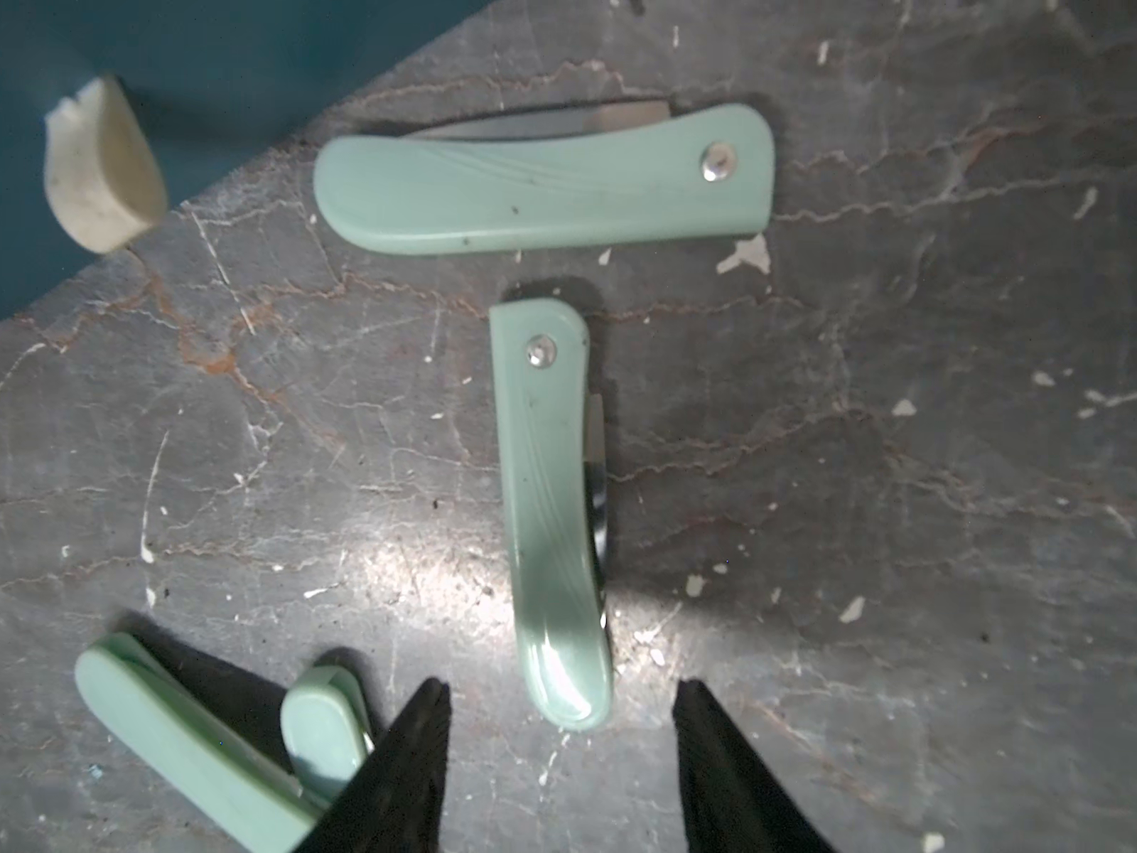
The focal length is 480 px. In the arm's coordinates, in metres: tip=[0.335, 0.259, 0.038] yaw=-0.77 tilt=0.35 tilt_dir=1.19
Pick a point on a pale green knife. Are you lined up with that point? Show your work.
Pale green knife: at (615, 173)
Spot straight below the gripper: (582, 645)
Gap right in the image ≈ 0.006 m
Gap up in the image ≈ 0.098 m
Image right, in the arm's axes = (cos(yaw), sin(yaw)) = (cos(-0.77), sin(-0.77)) = (0.718, -0.696)
Image up, in the arm's axes = (-sin(yaw), cos(yaw)) = (0.696, 0.718)
Move = gap right * image right + gap up * image up = 0.006 * (0.718, -0.696) + 0.098 * (0.696, 0.718) = (0.073, 0.066) m
New position = tip + move = (0.335, 0.259) + (0.073, 0.066) = (0.408, 0.325) m
Distance to move = sqrt(0.073^2 + 0.066^2) = 0.098 m
Lined up (within 0.02 m)? 0.098 >= 0.02, so no
